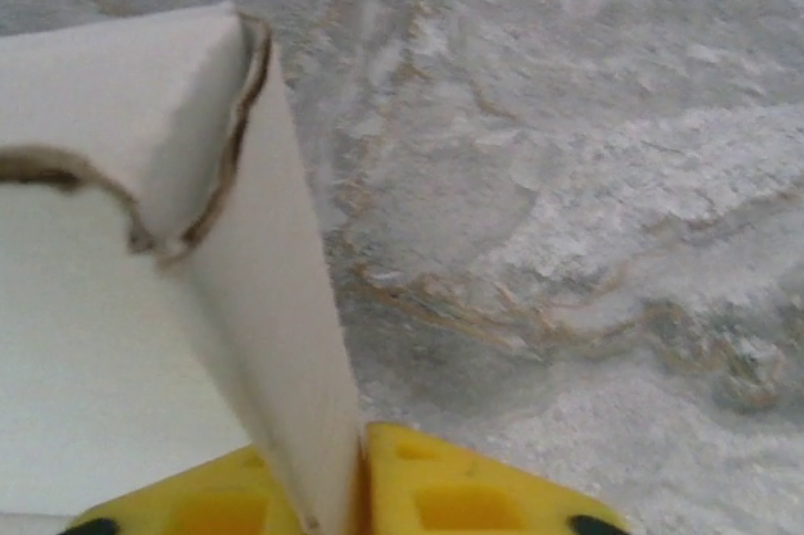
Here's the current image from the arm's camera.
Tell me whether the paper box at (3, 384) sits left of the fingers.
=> Yep
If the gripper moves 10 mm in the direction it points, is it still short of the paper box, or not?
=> Yep
